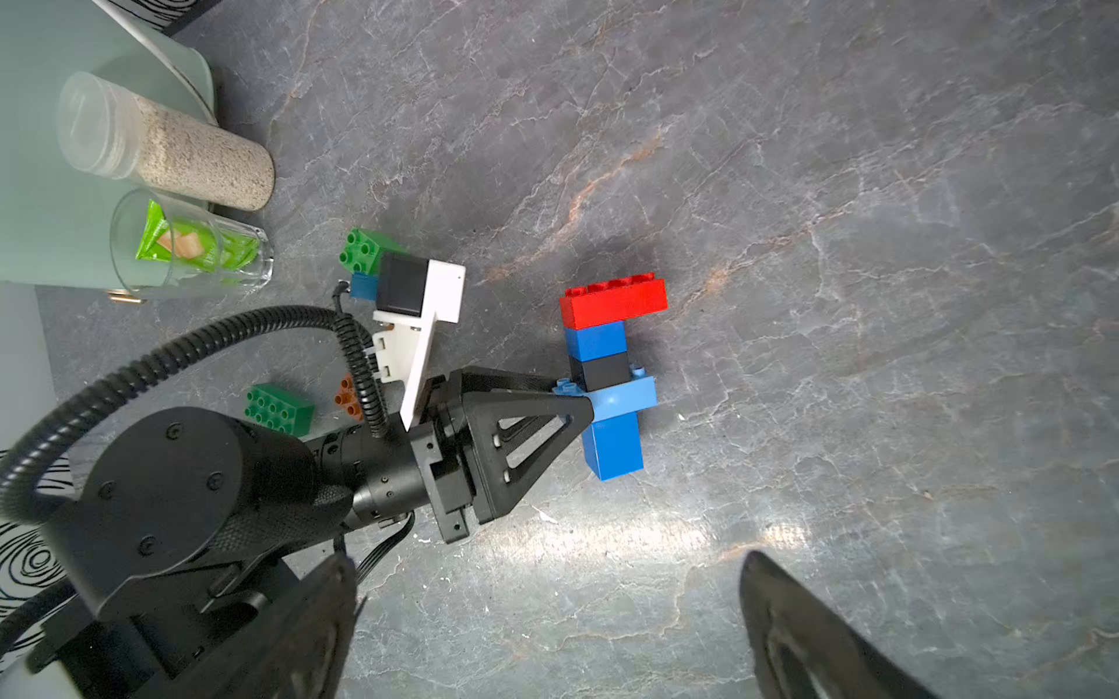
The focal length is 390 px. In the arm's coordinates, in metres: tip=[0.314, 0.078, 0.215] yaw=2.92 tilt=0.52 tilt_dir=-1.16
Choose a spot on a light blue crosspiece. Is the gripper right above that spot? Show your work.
Light blue crosspiece: at (625, 400)
Going straight down, the gripper lands at: (635, 417)
Gap right in the image ≈ -0.006 m
Gap up in the image ≈ 0.011 m
Image right, in the arm's axes = (cos(yaw), sin(yaw)) = (cos(2.92), sin(2.92)) = (-0.976, 0.220)
Image up, in the arm's axes = (-sin(yaw), cos(yaw)) = (-0.220, -0.976)
Move = gap right × image right + gap up × image up = -0.006 × (-0.976, 0.220) + 0.011 × (-0.220, -0.976) = (0.003, -0.012) m
Goal = tip + move = (0.314, 0.078) + (0.003, -0.012) = (0.317, 0.066) m
Length of the move = √(0.003² + (-0.012)²) = 0.012 m
Lined up (within 0.02 m)? 0.012 < 0.02, so yes
